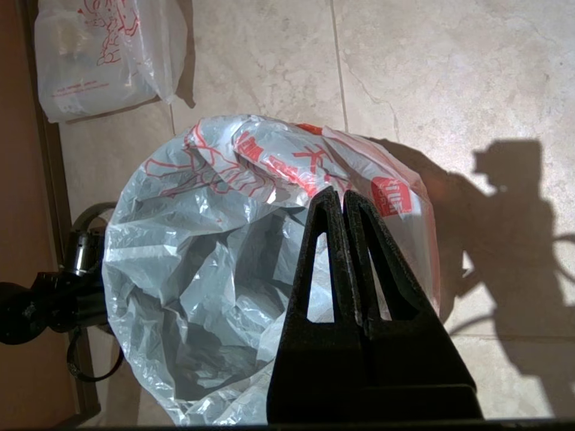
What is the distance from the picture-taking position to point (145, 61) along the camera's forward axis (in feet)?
1.85

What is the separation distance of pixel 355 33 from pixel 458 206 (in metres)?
0.26

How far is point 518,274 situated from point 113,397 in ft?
2.55

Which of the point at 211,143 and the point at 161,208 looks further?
the point at 161,208

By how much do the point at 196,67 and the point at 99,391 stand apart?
673 millimetres

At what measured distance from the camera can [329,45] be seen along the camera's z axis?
0.52 meters

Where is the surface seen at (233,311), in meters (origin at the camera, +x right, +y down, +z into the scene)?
(-0.055, 0.100, 0.407)

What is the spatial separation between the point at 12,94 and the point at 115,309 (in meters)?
0.62

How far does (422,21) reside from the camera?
454mm

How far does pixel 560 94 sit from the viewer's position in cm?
39.2

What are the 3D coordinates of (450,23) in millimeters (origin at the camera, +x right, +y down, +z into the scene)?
(193, -228, 439)

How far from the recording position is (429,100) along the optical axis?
1.510ft

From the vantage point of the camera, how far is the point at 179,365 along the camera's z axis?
1.164ft

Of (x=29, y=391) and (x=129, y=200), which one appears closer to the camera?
(x=129, y=200)

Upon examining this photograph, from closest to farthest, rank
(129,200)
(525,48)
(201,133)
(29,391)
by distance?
(201,133)
(129,200)
(525,48)
(29,391)

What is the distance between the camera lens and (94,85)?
2.169 ft

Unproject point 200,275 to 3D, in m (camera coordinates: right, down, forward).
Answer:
(-0.087, 0.060, 0.396)

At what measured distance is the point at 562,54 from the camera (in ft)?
1.27

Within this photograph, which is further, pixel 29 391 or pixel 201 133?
pixel 29 391

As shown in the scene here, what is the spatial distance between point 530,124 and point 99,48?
65.3 cm

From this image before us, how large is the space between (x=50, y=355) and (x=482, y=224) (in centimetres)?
81.3

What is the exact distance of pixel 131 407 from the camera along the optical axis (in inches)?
30.23

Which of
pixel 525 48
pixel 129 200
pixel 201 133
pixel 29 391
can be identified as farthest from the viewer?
pixel 29 391
